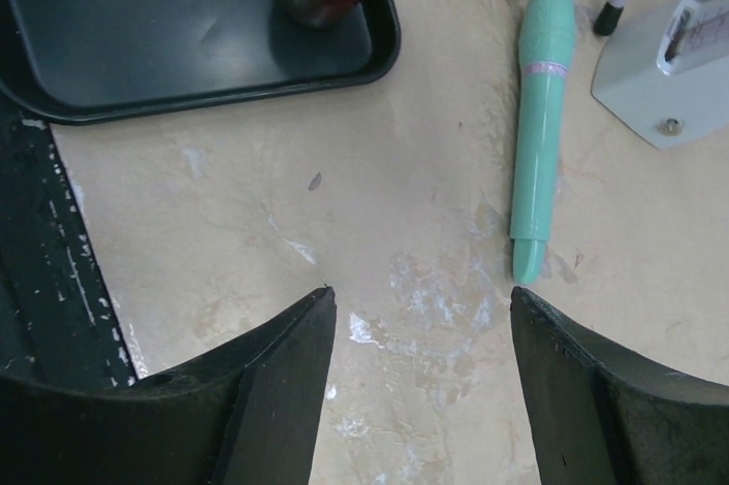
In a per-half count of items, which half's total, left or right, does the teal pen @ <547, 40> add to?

Right

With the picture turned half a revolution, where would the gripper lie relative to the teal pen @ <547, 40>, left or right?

Right

